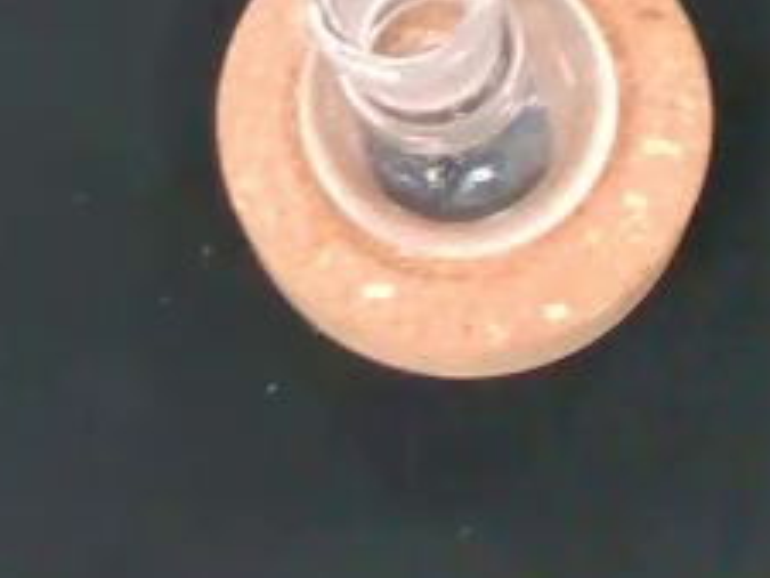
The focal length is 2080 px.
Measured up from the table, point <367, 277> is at 28 millimetres.
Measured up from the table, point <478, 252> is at 27 millimetres.
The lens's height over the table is 356 millimetres.
